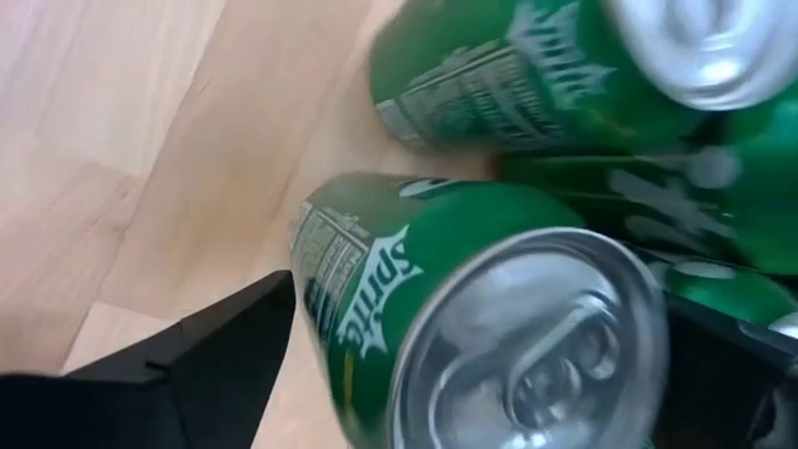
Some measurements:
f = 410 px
Q1. distance from fingertips to the green can @ (x=499, y=299)?
A1. ~4.3 centimeters

